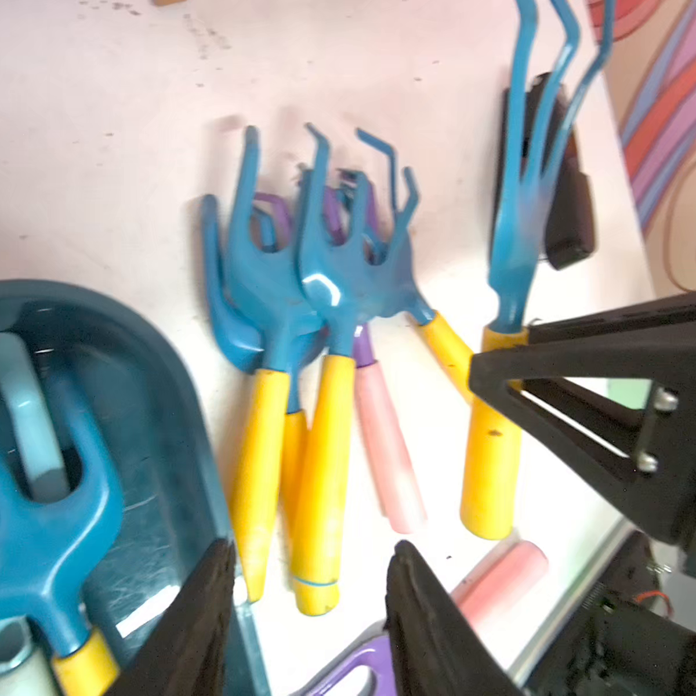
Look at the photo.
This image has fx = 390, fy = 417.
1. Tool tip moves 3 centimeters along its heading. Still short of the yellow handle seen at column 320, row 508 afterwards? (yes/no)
yes
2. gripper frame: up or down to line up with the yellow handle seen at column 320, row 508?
down
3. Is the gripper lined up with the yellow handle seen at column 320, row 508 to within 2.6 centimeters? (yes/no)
no
